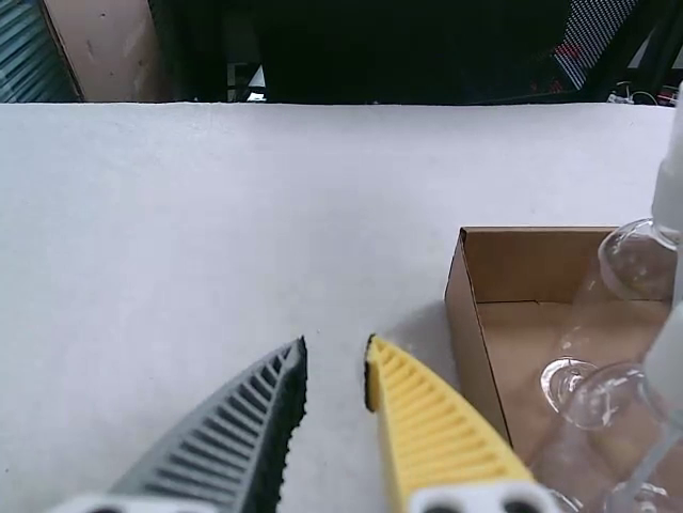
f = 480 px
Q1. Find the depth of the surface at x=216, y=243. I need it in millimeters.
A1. 306 millimeters.

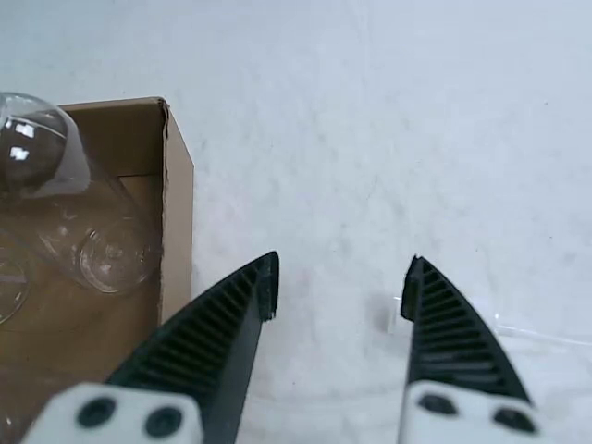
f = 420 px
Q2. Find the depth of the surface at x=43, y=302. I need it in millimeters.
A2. 202 millimeters.

